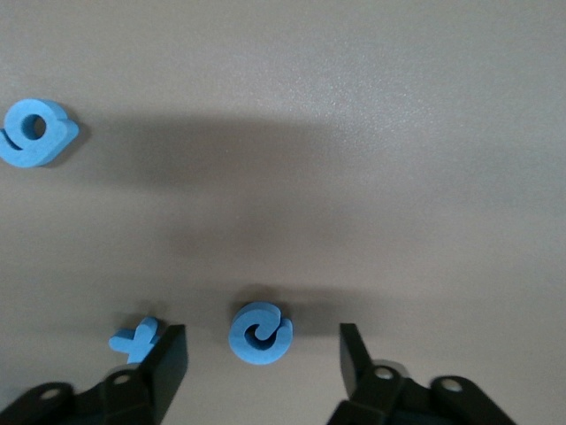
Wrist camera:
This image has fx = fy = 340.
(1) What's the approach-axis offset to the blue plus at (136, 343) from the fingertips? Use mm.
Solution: about 10mm
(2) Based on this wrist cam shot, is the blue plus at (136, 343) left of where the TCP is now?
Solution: yes
